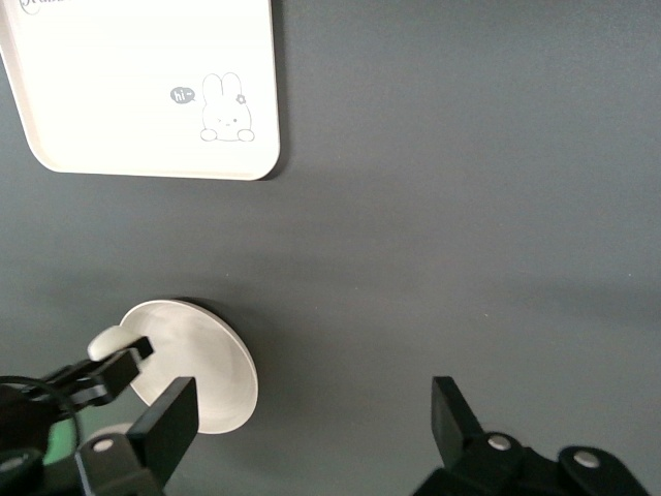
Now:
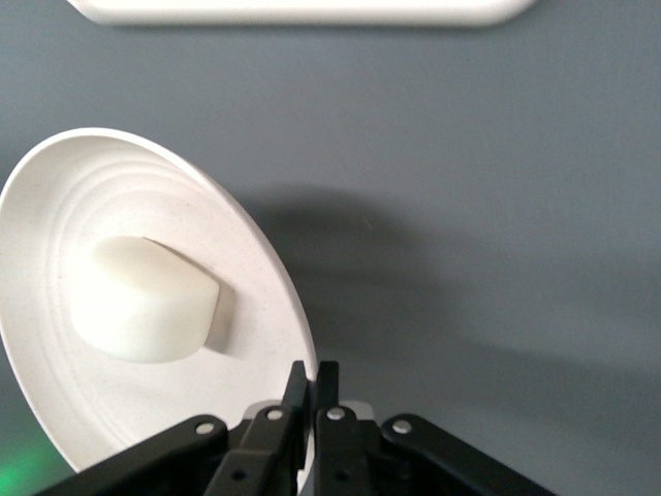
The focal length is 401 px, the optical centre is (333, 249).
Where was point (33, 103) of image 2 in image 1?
[29, 215]
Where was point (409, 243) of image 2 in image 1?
[249, 284]
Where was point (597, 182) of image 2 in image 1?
[326, 251]
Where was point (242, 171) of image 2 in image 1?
[156, 250]
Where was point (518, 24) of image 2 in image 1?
[273, 178]
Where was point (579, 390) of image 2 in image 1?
[346, 353]
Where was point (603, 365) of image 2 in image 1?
[353, 339]
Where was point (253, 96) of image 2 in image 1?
[155, 211]
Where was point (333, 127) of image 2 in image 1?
[199, 227]
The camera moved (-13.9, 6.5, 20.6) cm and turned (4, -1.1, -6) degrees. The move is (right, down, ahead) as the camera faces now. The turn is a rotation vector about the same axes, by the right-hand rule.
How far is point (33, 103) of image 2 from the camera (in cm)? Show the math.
Match in image 1: (29, 215)
Lens distortion: small
Corrected for the turn = (29, 215) rotated by (-4, 1.1, 6) degrees = (46, 213)
Shift in y = 213 - 103 = 110 px
Pixels from centre = 213 - 249 = -36 px
Depth = (focal length × move down - pixels from centre × move ahead) / shift = (401 × 6.5 - (-36) × 20.6) / 110 = (2606.5 - (-741.6)) / 110 = 3348.1 / 110 = 30.4 cm
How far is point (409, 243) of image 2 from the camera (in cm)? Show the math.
Match in image 1: (249, 284)
Lens distortion: small
Corrected for the turn = (249, 284) rotated by (-4, 1.1, 6) degrees = (252, 304)
Shift in x = 252 - 409 = -157 px
Pixels from centre = 252 - 333 = -81 px
Depth = (focal length × move right - pixels from centre × move ahead) / shift = (401 × (-13.9) - (-81) × 20.6) / (-157) = (-5573.9 - (-1668.6)) / (-157) = -3905.3 / (-157) = 24.9 cm
